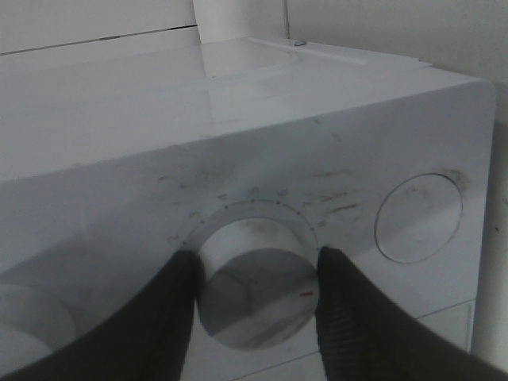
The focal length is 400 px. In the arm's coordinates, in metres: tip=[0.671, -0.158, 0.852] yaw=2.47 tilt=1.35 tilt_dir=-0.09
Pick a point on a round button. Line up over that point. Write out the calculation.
Round button: at (418, 216)
Going straight down, the gripper lands at: (254, 278)
Offset right in the picture ~ -0.009 m (measured in the arm's xy plane; from this camera angle, the point appears right of the landing spot)
Offset up in the picture ~ -0.006 m (measured in the arm's xy plane; from this camera angle, the point appears above the landing spot)
Picture right, in the arm's axes = (cos(yaw), sin(yaw)) = (cos(2.47), sin(2.47)) = (-0.783, 0.622)
Picture up, in the arm's axes = (-sin(yaw), cos(yaw)) = (-0.622, -0.783)
Move = offset right * picture right + offset up * picture up = -0.009 * (-0.783, 0.622) + (-0.006) * (-0.622, -0.783) = (0.011, -0.001) m
New position = tip + move = (0.671, -0.158) + (0.011, -0.001) = (0.682, -0.159) m
Length of the move = sqrt(0.011**2 + (-0.001)**2) = 0.011 m
Lined up to begin with (within 0.02 m)? 0.011 < 0.02, so yes
